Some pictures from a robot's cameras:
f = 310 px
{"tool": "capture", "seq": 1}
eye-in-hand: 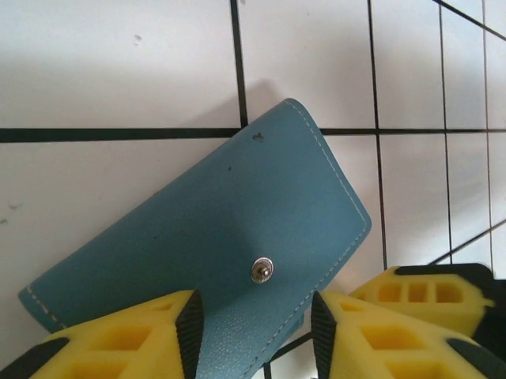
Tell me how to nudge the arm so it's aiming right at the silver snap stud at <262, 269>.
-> 2 millimetres right, 2 millimetres up
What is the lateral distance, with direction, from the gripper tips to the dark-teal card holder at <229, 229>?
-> 9 millimetres left
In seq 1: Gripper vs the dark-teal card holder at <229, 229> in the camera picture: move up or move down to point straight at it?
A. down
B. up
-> B. up
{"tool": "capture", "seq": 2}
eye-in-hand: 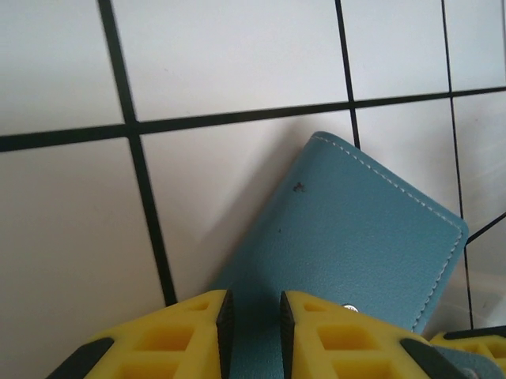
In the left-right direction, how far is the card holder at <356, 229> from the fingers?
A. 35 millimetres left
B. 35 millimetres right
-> B. 35 millimetres right
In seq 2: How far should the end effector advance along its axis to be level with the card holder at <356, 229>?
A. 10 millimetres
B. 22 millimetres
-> B. 22 millimetres
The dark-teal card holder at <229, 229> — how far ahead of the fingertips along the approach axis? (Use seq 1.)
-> 16 millimetres
